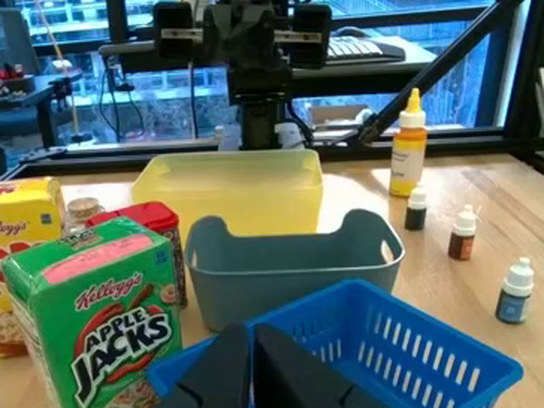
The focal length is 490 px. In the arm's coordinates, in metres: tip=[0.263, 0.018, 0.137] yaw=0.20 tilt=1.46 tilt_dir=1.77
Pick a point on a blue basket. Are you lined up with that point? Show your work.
Blue basket: pixel (393, 345)
Spot straight below the gripper: below the picture
Offset right in the picture: about 0.098 m
Offset up in the picture: about 0.148 m
Picture right, in the arm's axes = (cos(yaw), sin(yaw)) = (cos(0.20), sin(0.20)) = (0.980, 0.199)
Picture up, in the arm's axes = (-sin(yaw), cos(yaw)) = (-0.199, 0.980)
Move = offset right * picture right + offset up * picture up = 0.098 * (0.980, 0.199) + 0.148 * (-0.199, 0.980) = (0.067, 0.165) m
Goal = tip + move = (0.263, 0.018) + (0.067, 0.165) = (0.330, 0.183) m
Distance to move = sqrt(0.067^2 + 0.165^2) = 0.178 m
Lined up (within 0.02 m)? 0.178 >= 0.02, so no
